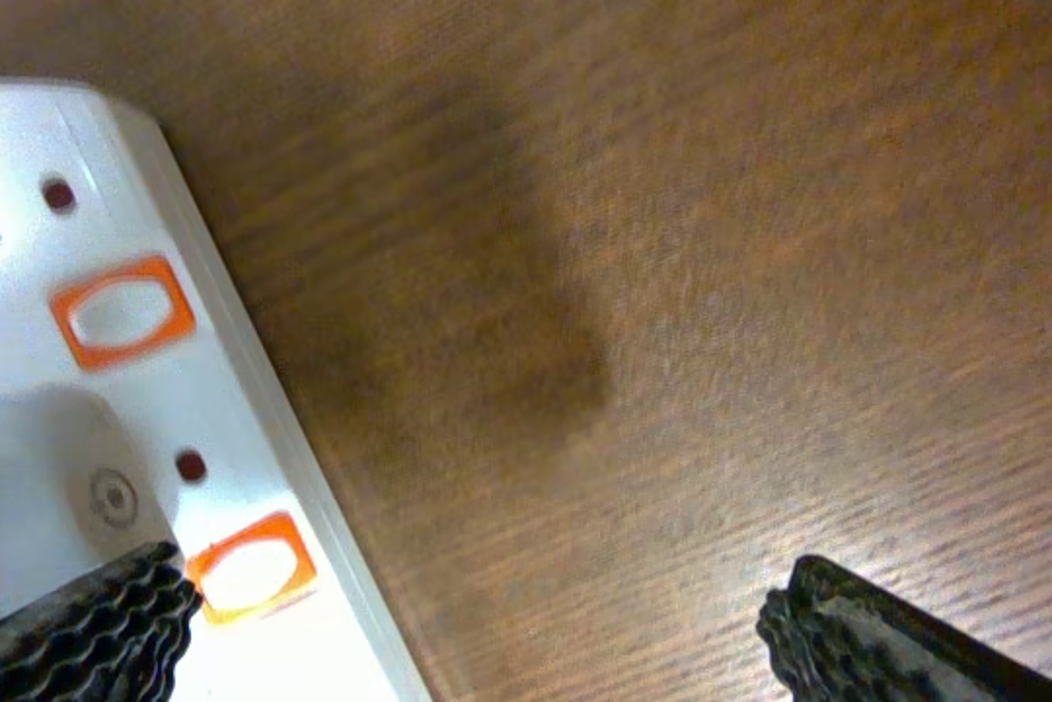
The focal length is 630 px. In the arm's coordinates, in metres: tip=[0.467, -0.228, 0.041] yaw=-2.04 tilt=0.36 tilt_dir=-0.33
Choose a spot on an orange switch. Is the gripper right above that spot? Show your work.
Orange switch: at (123, 312)
Going straight down, the gripper lands at: (497, 490)
Offset right in the image ≈ -0.068 m
Offset up in the image ≈ 0.039 m
Image right, in the arm's axes = (cos(yaw), sin(yaw)) = (cos(-2.04), sin(-2.04)) = (-0.452, -0.892)
Image up, in the arm's axes = (-sin(yaw), cos(yaw)) = (0.892, -0.452)
Move = offset right × image right + offset up × image up = -0.068 × (-0.452, -0.892) + 0.039 × (0.892, -0.452) = (0.066, 0.043) m
New position = tip + move = (0.467, -0.228) + (0.066, 0.043) = (0.533, -0.185) m
Length of the move = √(0.066² + 0.043²) = 0.079 m
Lined up (within 0.02 m)? 0.079 ≥ 0.02, so no
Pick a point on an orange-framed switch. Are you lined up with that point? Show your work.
Orange-framed switch: at (265, 546)
Going straight down, the gripper lands at: (497, 490)
Offset right in the image ≈ -0.043 m
Offset up in the image ≈ -0.005 m
Image right, in the arm's axes = (cos(yaw), sin(yaw)) = (cos(-2.04), sin(-2.04)) = (-0.452, -0.892)
Image up, in the arm's axes = (-sin(yaw), cos(yaw)) = (0.892, -0.452)
Move = offset right × image right + offset up × image up = -0.043 × (-0.452, -0.892) + (-0.005) × (0.892, -0.452) = (0.015, 0.041) m
New position = tip + move = (0.467, -0.228) + (0.015, 0.041) = (0.482, -0.187) m
Length of the move = √(0.015² + 0.041²) = 0.044 m
Lined up (within 0.02 m)? 0.044 ≥ 0.02, so no
